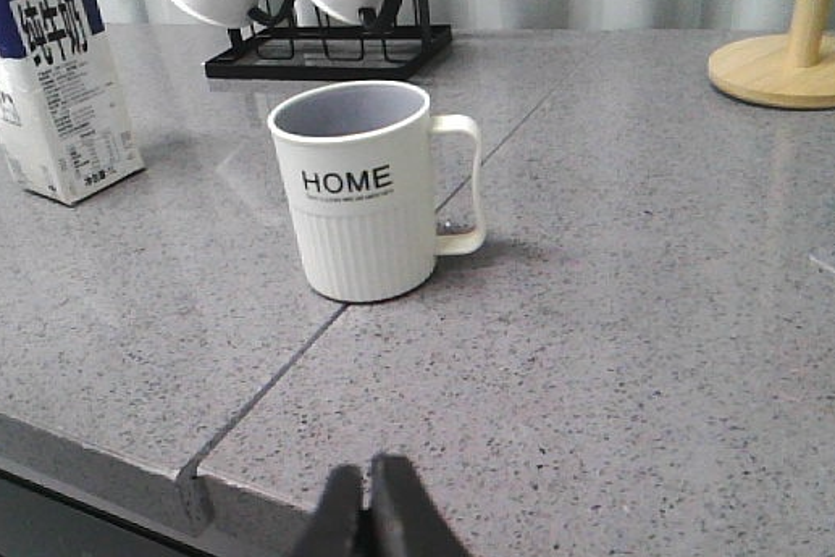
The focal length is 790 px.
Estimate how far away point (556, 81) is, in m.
0.666
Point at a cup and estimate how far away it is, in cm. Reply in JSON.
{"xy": [352, 139], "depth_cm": 36.5}
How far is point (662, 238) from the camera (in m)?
0.441
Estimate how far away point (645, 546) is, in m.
0.278
